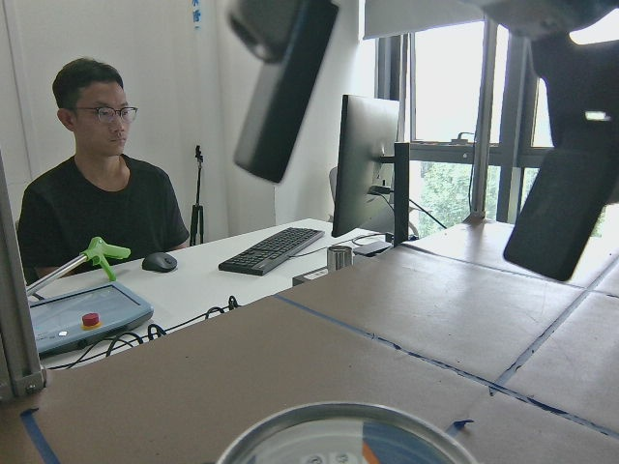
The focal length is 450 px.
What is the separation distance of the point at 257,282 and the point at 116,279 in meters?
0.374

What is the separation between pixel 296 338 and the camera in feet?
2.113

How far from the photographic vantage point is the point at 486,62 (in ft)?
3.955

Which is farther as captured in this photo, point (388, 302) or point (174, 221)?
point (174, 221)

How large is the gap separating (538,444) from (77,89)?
126.5 centimetres

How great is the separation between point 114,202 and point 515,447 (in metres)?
1.217

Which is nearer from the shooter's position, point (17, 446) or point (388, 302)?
point (17, 446)

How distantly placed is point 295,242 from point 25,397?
0.962 meters

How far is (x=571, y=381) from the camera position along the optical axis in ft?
1.742

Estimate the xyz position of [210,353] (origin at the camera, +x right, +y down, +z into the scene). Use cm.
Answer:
(-13.4, 16.0, 60.5)

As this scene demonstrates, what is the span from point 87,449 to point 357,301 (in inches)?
18.09

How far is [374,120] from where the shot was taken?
1.130 metres

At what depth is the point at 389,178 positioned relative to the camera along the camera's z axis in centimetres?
129.9

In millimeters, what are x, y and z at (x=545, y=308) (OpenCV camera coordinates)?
(380, 120, 726)

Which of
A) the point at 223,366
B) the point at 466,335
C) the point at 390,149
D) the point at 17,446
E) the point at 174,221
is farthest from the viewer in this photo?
the point at 174,221

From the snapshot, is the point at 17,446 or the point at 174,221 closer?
the point at 17,446

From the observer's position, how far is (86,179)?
128.8 centimetres

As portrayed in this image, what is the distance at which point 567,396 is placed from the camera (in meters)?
0.502

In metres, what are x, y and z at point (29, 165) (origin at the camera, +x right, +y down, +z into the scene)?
(-1.336, -0.328, 2.137)

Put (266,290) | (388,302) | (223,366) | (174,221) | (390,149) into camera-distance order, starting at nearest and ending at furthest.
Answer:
1. (223,366)
2. (388,302)
3. (266,290)
4. (390,149)
5. (174,221)

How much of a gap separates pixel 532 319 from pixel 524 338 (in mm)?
75

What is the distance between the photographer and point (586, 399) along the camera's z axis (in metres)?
0.496

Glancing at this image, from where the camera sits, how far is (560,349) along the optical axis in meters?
0.603
